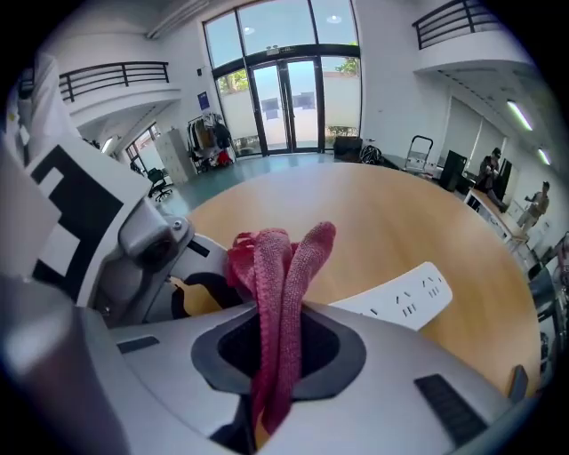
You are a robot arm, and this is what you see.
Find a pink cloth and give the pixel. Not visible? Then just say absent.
(x=280, y=267)
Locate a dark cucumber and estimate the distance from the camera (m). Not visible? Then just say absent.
absent
